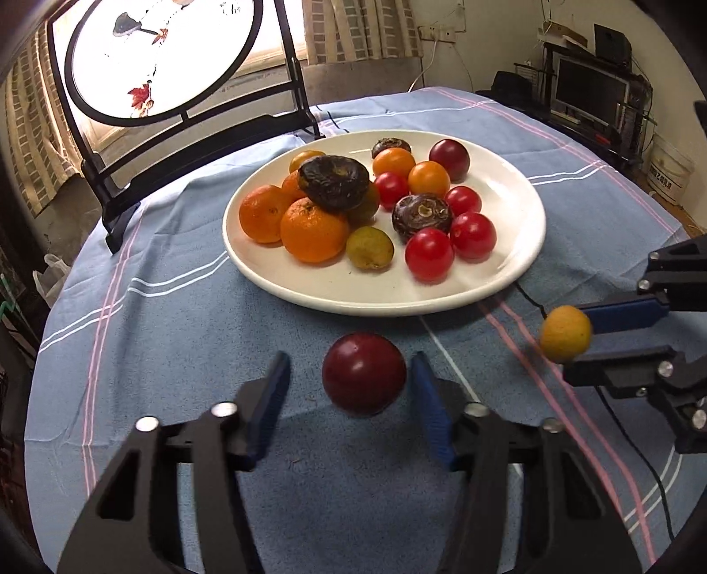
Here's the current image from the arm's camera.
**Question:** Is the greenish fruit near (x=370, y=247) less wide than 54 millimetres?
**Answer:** Yes.

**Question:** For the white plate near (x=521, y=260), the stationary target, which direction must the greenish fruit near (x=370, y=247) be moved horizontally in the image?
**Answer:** Right.

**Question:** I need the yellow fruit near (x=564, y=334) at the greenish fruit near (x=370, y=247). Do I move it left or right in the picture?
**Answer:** Left.

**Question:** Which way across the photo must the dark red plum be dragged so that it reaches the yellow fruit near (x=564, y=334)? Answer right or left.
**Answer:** Right.

